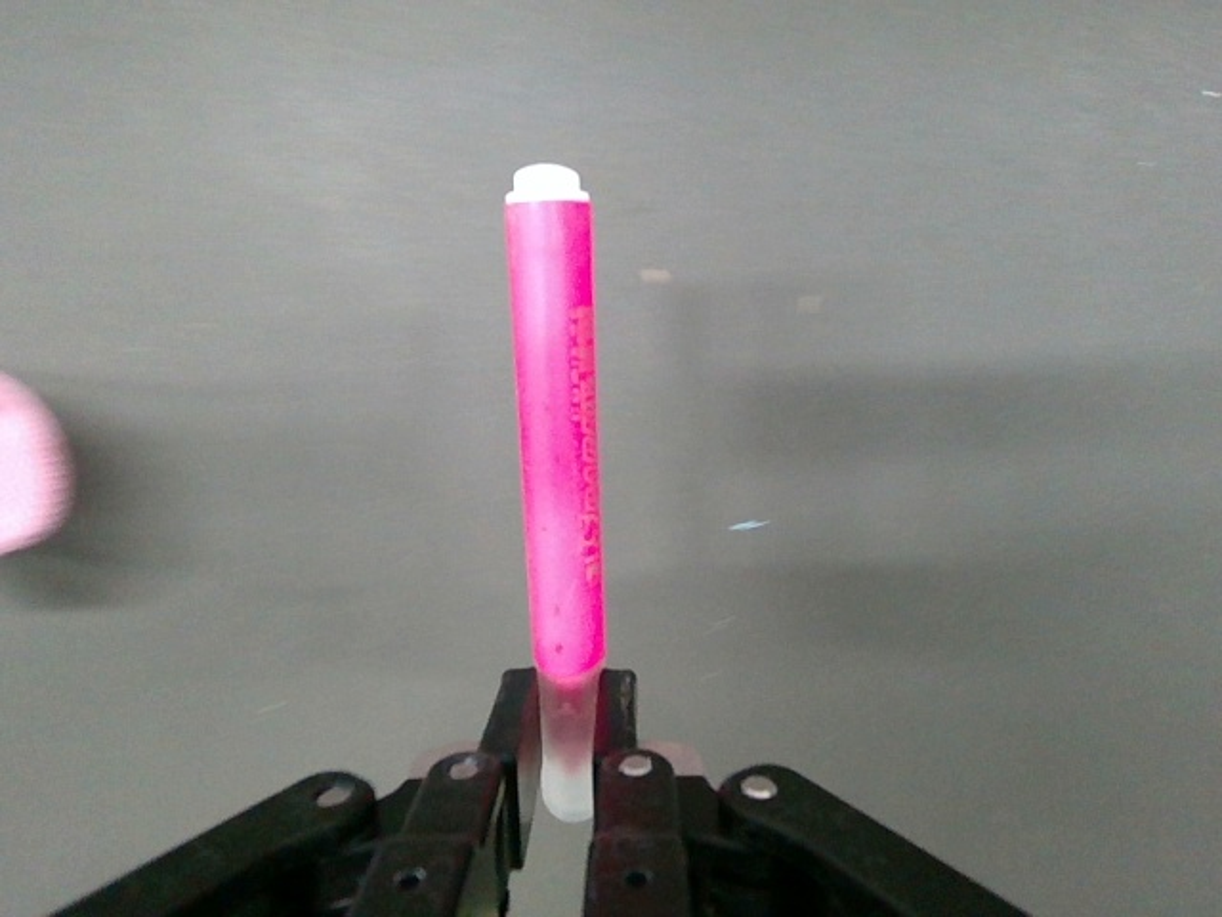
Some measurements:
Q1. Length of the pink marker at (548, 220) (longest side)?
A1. 5.4 inches.

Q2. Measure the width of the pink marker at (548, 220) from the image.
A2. 0.6 inches.

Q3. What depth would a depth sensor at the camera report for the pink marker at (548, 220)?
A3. 5.2 inches.

